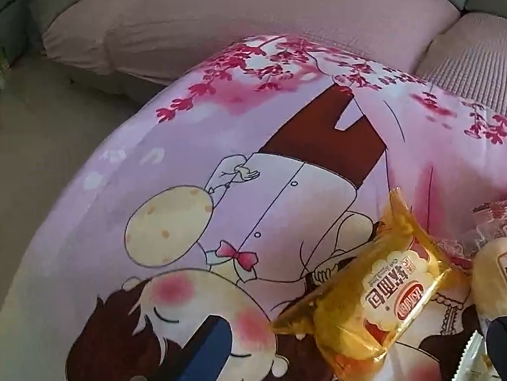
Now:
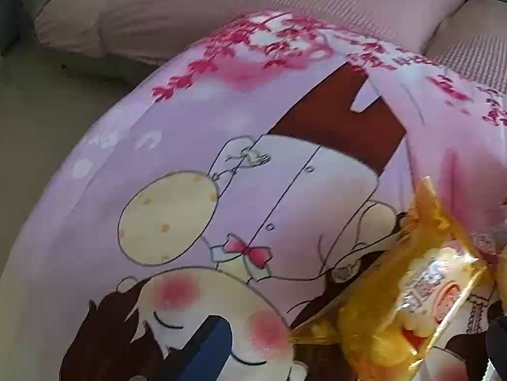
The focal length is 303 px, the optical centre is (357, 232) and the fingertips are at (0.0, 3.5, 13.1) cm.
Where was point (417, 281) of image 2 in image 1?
[380, 280]
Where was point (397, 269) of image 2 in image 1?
[362, 269]
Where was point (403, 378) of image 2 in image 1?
[372, 371]
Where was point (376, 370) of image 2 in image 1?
[347, 363]
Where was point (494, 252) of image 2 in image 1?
[463, 256]
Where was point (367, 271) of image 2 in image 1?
[339, 273]
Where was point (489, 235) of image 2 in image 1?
[459, 241]
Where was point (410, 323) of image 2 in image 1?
[373, 318]
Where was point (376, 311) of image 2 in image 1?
[342, 306]
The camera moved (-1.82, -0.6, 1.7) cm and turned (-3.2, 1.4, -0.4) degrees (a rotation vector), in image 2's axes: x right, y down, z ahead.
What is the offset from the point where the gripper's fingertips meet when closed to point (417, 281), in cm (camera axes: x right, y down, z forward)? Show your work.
Same point in image 1: (380, 280)
Lens distortion: small
With the camera's turn undone = (380, 280) rotated by (3.2, -1.4, 0.4) degrees = (372, 263)
Parallax in x = 372 - 417 = -45 px
Pixels from centre = 372 - 357 = 15 px
Depth = (focal length * move right - pixels from centre * move ahead) / parallax = (303 * (-1.82) - 15 * 1.7) / (-45) = (-551.46 - 25.5) / (-45) = -576.96 / (-45) = 12.8 cm
Right of the camera = (x - centre x) * depth / focal length = (417 - 357) * 12.8 / 303 = 2.5 cm
Down from the camera = (y - centre y) * depth / focal length = (281 - 232) * 12.8 / 303 = 2.1 cm
Offset = (right, down, depth) - fingertips = (2.5, 2.1, 12.8) - (0.0, 3.5, 13.1) = (2.5, -1.4, -0.3) cm
If I closed now, would that point be between the fingertips? maybe
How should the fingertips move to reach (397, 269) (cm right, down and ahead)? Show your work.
Same point in image 1: (362, 269)
Lens distortion: small
With the camera's turn undone = (362, 269) rotated by (3.2, -1.4, 0.4) degrees = (354, 252)
Parallax in x = 354 - 397 = -43 px
Pixels from centre = 354 - 357 = -3 px
Depth = (focal length * move right - pixels from centre * move ahead) / parallax = (303 * (-1.82) - (-3) * 1.7) / (-43) = (-551.46 - (-5.1)) / (-43) = -546.36 / (-43) = 12.7 cm
Right of the camera = (x - centre x) * depth / focal length = (397 - 357) * 12.7 / 303 = 1.7 cm
Down from the camera = (y - centre y) * depth / focal length = (269 - 232) * 12.7 / 303 = 1.6 cm
Offset = (right, down, depth) - fingertips = (1.7, 1.6, 12.7) - (0.0, 3.5, 13.1) = (1.7, -1.9, -0.4) cm
If I closed now, would that point be between the fingertips? no
